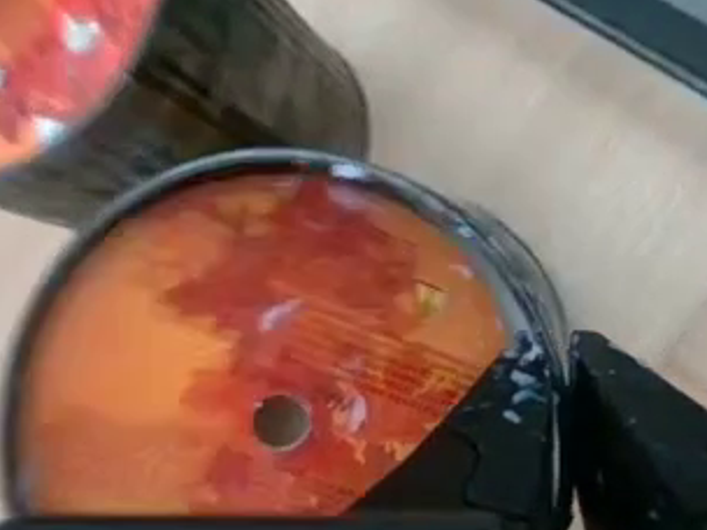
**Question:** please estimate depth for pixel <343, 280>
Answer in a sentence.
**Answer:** Its depth is about 4.8 inches.

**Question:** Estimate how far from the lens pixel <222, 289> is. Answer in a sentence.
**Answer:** The camera is 5.0 inches from pixel <222, 289>.

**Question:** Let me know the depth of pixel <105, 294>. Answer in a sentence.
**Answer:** Pixel <105, 294> sits about 5.1 inches away.

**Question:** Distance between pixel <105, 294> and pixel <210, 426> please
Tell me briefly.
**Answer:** Straight line: 1.1 inches.

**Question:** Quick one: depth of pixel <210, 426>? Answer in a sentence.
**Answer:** That's 5.0 inches.

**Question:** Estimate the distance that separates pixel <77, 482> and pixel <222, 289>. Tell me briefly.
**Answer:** Close to 1.4 inches.

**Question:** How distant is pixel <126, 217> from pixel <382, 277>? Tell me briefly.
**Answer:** approx 1.7 inches

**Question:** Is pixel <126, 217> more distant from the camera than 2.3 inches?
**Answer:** Yes

